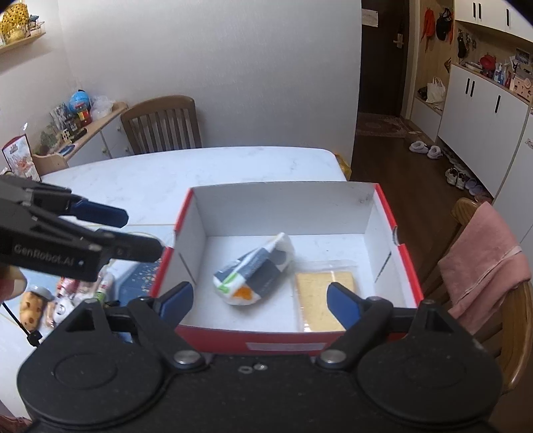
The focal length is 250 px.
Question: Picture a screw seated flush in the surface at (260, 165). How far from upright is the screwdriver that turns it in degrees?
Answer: About 0 degrees.

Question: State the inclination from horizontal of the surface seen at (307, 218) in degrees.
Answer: About 88 degrees.

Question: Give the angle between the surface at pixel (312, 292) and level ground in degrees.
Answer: About 1 degree.

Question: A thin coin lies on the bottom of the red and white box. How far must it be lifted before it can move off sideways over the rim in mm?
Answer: About 103 mm.

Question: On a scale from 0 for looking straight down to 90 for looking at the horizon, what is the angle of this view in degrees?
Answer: About 46 degrees.

